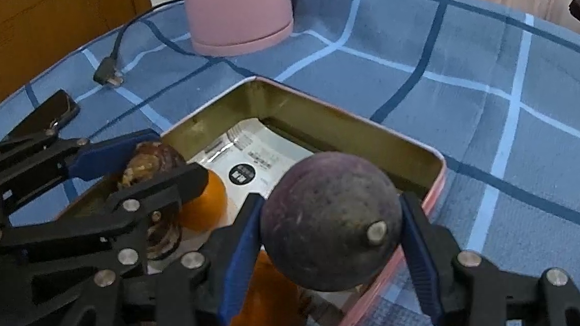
What is the distance between the dark purple round fruit @ (333, 215) and the small round yellow-brown fruit @ (201, 215), measured point to point? -> 10.4 cm.
the dark purple round fruit @ (333, 215), width -> 4.4 cm.
In terms of distance to the camera, which is greater: the dark purple round fruit @ (333, 215) or the small round yellow-brown fruit @ (201, 215)? -> The small round yellow-brown fruit.
